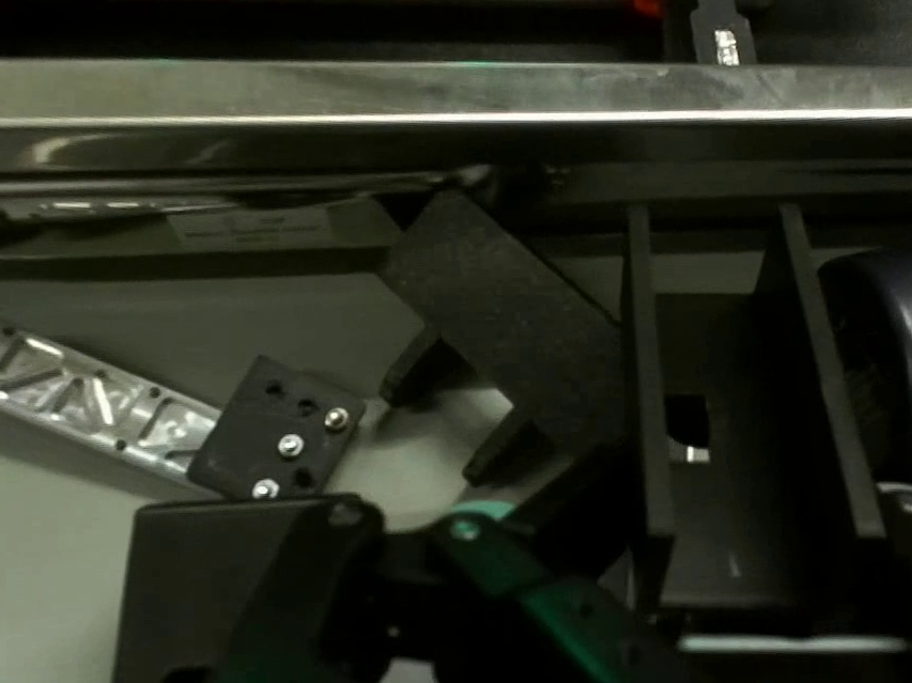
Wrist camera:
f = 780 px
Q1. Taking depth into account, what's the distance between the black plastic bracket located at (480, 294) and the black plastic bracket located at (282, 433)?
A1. 6.1 cm or so.

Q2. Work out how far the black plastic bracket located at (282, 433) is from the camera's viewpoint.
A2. It's roughly 19.5 cm from the lens.

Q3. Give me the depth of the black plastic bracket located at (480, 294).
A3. I'd estimate 18.8 cm.

